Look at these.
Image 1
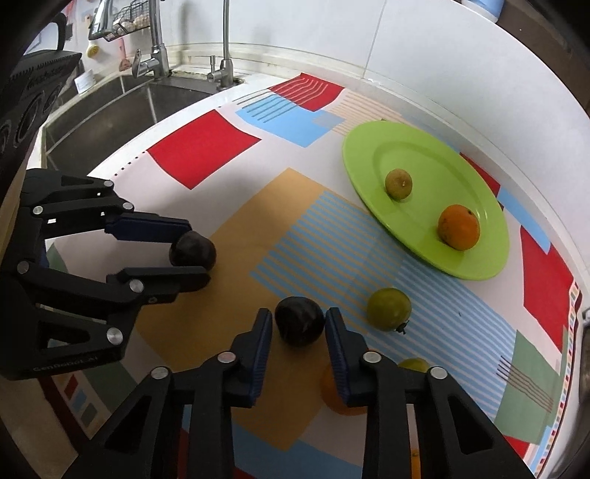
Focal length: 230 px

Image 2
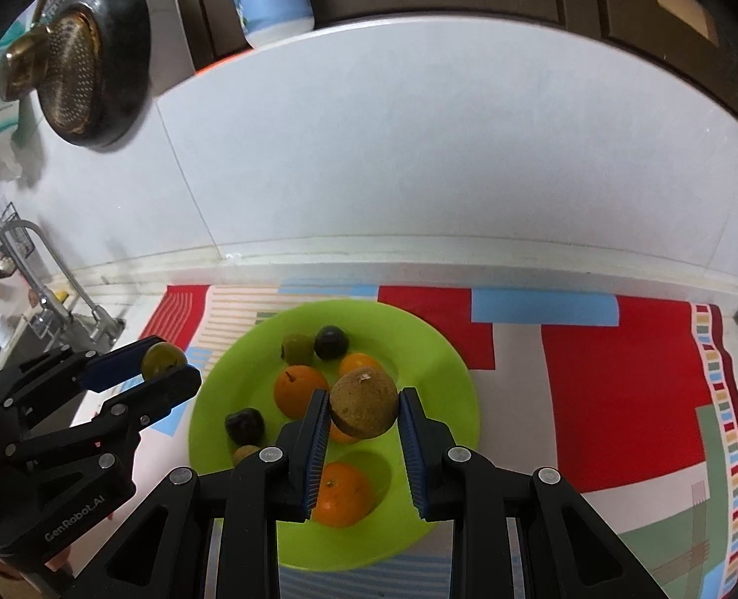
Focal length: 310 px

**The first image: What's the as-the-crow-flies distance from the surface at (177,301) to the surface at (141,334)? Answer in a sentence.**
Measured in 3D, the distance from the surface at (177,301) to the surface at (141,334) is 3.5 centimetres.

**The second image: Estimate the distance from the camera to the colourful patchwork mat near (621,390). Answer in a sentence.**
From the lens, the colourful patchwork mat near (621,390) is about 18.1 centimetres away.

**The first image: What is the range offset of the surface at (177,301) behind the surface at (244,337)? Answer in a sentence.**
The surface at (177,301) is farther from the camera than the surface at (244,337) by 3.8 centimetres.

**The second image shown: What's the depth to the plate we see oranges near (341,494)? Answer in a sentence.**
The plate we see oranges near (341,494) sit 14.0 centimetres from the camera.

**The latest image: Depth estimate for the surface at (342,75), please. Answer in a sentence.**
Relative to the camera, the surface at (342,75) sits at a depth of 17.4 centimetres.

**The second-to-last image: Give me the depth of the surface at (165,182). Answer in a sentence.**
The surface at (165,182) has a depth from the camera of 17.4 centimetres.

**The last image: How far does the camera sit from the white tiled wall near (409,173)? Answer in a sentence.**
Relative to the camera, the white tiled wall near (409,173) sits at a depth of 22.4 centimetres.

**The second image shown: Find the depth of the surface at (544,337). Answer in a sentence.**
Along the camera's viewing axis, the surface at (544,337) is 23.5 centimetres out.

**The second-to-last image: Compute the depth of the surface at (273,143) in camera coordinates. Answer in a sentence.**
The estimated depth of the surface at (273,143) from the camera is 21.5 centimetres.

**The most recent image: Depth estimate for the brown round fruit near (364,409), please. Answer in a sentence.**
The camera depth at the brown round fruit near (364,409) is 10.4 centimetres.

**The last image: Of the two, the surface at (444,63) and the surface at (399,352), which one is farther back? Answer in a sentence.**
Between the surface at (399,352) and the surface at (444,63), the one that lies farther from the camera is the surface at (399,352).

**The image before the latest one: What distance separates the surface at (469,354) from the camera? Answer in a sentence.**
The distance between the lens and the surface at (469,354) is 13.2 centimetres.

